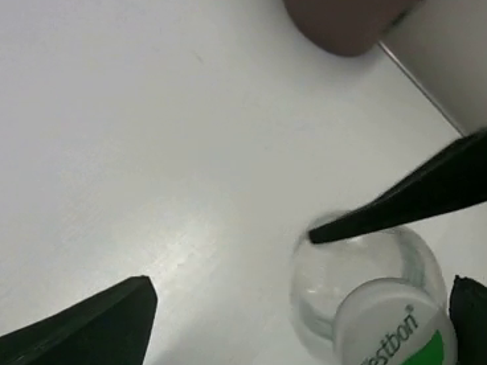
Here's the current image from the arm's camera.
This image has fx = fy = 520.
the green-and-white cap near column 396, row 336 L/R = right
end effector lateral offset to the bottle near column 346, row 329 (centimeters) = right: 1.3
